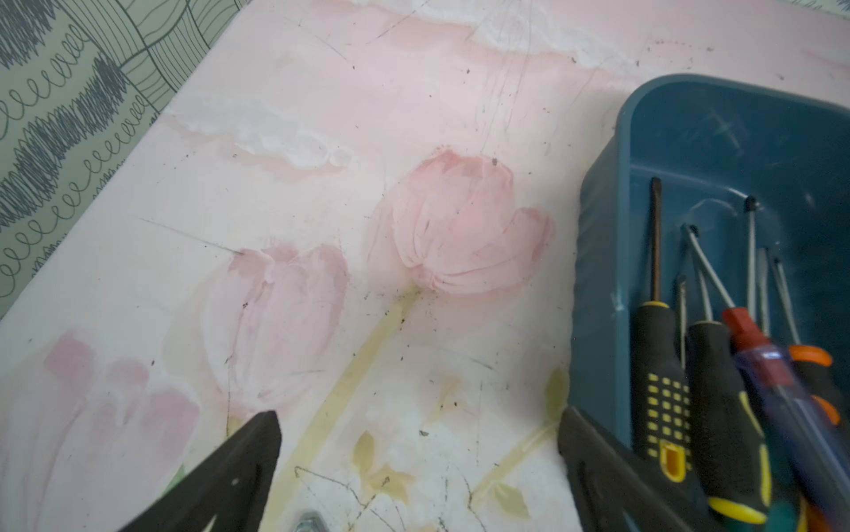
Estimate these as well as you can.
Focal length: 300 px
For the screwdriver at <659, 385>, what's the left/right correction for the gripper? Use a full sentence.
In the left-right direction, the screwdriver at <659, 385> is displaced from the claw by 12.5 centimeters to the right.
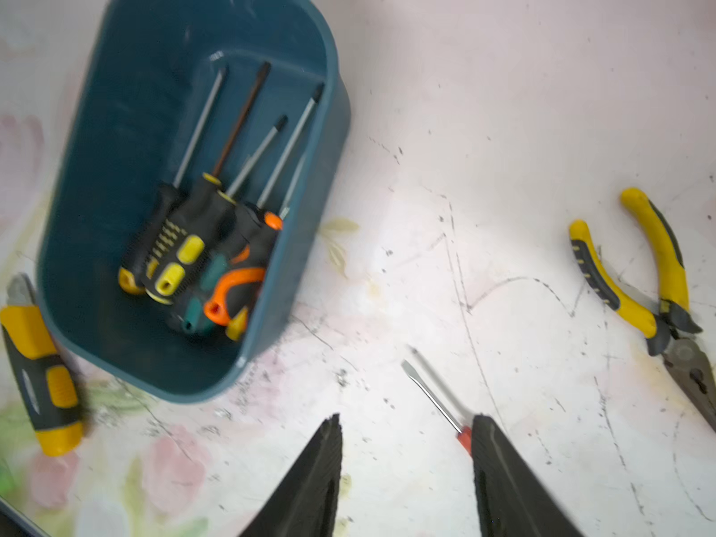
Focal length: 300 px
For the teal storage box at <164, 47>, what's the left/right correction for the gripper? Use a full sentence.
In the left-right direction, the teal storage box at <164, 47> is displaced from the claw by 17.7 centimeters to the left.
